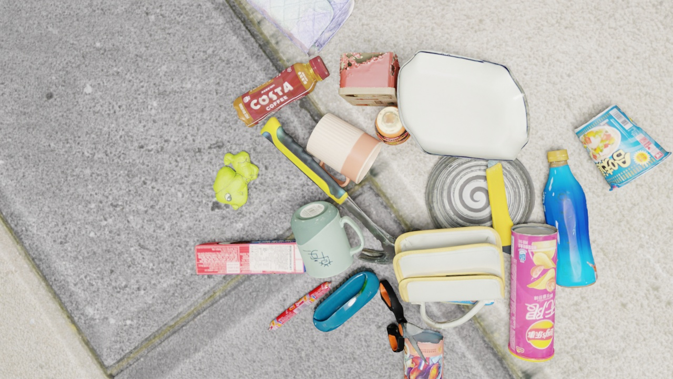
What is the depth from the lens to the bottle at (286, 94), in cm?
85.6
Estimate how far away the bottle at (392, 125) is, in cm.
77.8
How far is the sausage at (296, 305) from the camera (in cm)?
88.8
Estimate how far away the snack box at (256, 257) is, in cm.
88.1
